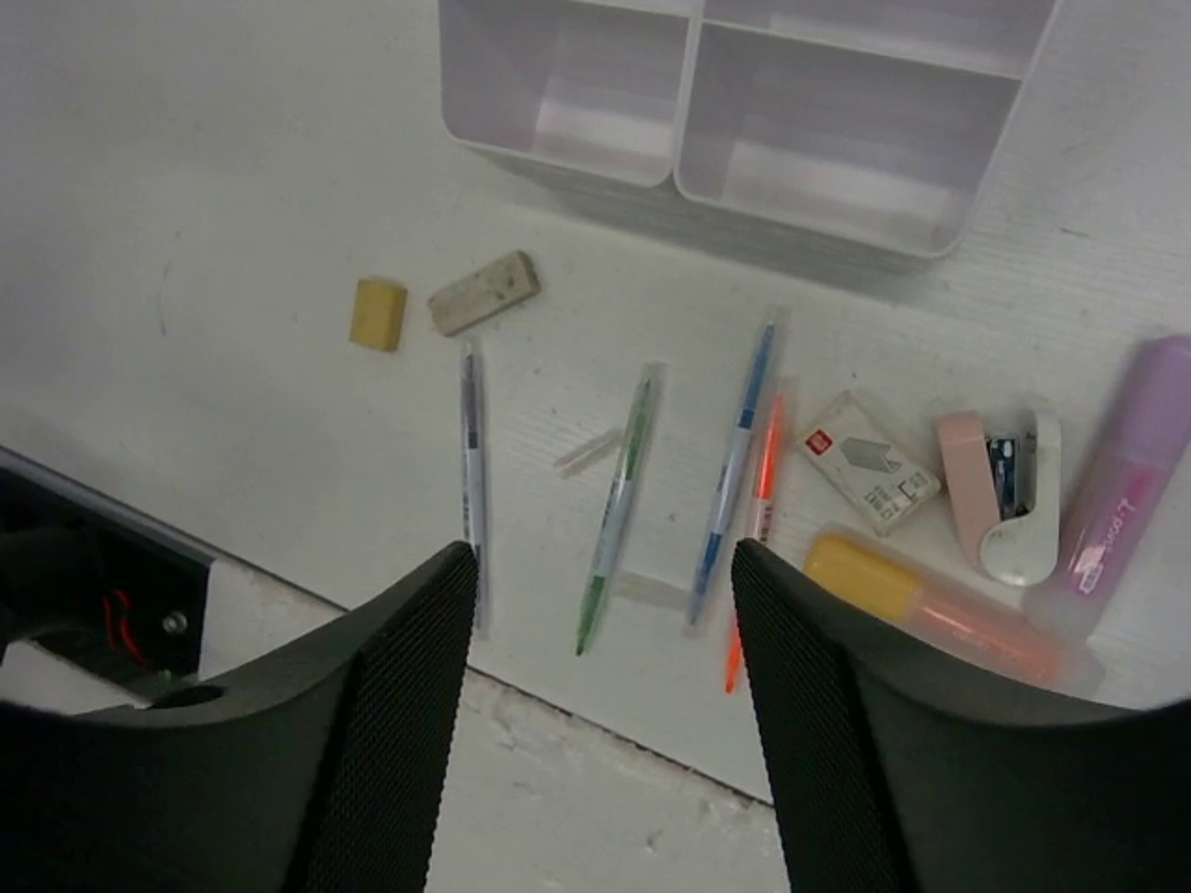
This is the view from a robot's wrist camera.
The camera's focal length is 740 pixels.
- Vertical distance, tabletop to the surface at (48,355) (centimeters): 0.0
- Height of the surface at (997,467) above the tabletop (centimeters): 2.0
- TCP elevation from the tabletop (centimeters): 18.2
